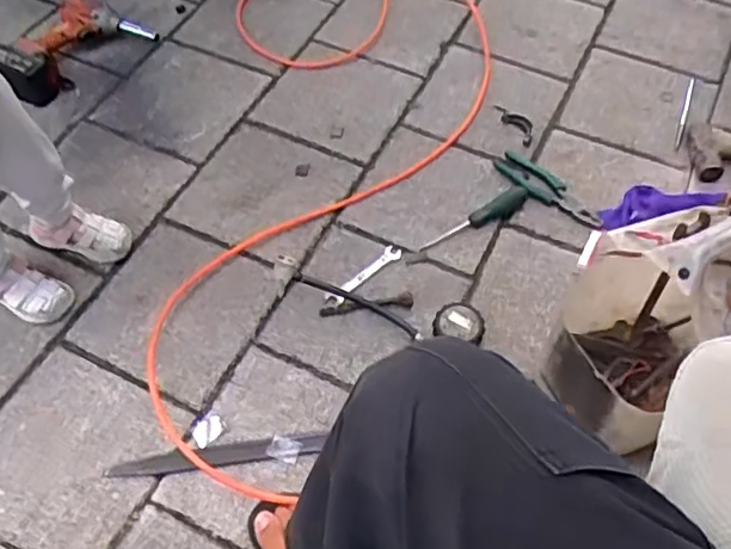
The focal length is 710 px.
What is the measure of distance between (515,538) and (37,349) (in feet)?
2.601

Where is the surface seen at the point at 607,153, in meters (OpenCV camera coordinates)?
(0.423, -0.212, 1.247)

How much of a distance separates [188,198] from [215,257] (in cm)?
12.9

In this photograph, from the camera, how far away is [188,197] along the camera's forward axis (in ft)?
3.744

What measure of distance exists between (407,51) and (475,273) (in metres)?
0.470

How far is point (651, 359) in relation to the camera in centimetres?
99.2

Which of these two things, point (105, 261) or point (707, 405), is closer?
point (707, 405)

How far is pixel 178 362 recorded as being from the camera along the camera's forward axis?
985 millimetres

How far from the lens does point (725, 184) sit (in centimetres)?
120.7

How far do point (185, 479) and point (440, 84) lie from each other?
0.815 meters

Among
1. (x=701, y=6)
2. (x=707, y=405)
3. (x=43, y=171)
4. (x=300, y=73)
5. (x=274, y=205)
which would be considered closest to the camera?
(x=707, y=405)

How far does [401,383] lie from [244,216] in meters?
0.738

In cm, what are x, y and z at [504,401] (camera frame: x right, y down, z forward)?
(8.4, 7.7, 43.0)

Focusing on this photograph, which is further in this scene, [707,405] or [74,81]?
[74,81]

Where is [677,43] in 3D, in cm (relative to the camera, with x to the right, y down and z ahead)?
(62.6, -46.3, 142.8)

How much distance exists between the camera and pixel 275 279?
1.026 m

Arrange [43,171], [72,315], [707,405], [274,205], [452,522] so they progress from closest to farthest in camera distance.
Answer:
[452,522], [707,405], [43,171], [72,315], [274,205]

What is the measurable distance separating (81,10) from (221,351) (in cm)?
72.1

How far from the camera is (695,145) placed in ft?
4.112

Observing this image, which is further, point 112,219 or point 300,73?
point 300,73

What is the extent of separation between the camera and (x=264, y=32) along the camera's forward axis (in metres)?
1.321

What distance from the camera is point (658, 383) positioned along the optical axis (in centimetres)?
98.8

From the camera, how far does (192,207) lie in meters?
1.135
